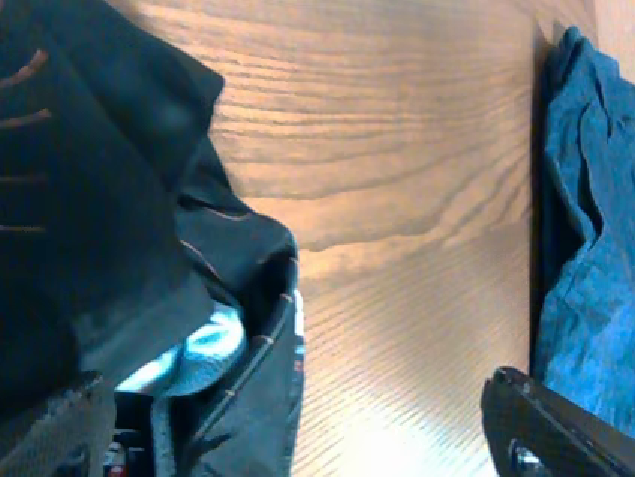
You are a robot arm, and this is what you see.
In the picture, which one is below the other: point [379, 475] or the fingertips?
Point [379, 475].
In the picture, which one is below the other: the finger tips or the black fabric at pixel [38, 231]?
The finger tips.
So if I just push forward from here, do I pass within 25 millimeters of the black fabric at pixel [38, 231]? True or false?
False.
